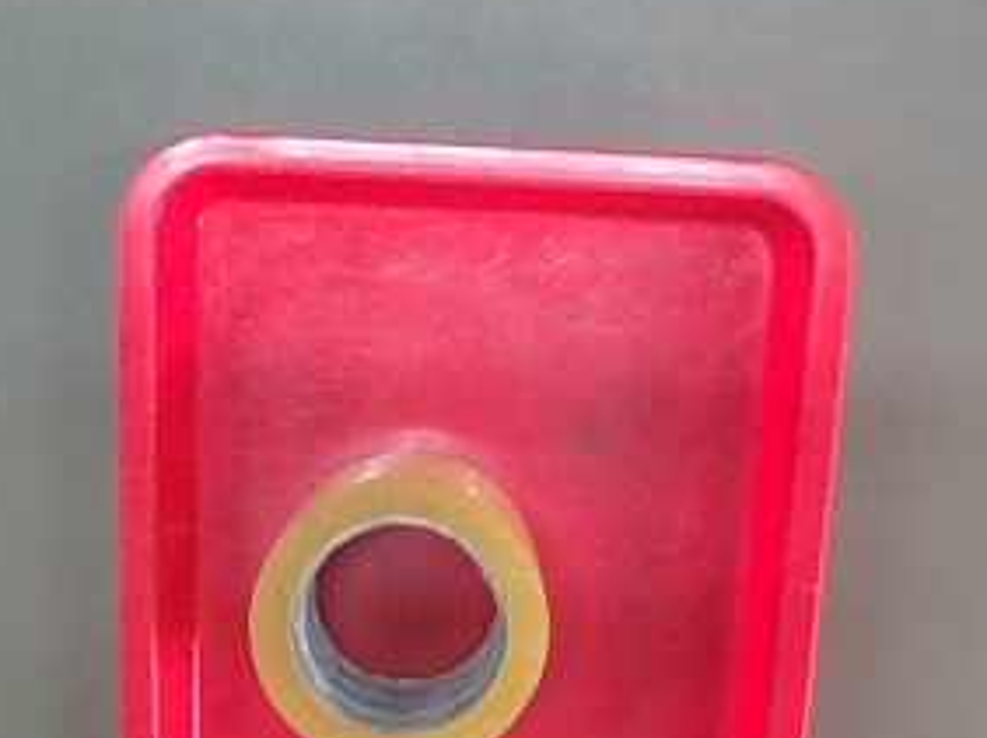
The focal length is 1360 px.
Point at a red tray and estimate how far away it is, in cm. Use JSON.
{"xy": [579, 348], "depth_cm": 52.3}
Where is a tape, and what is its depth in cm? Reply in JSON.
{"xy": [400, 725], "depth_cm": 50.8}
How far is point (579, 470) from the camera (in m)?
0.533
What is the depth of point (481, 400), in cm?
52.8
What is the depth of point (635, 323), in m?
0.521
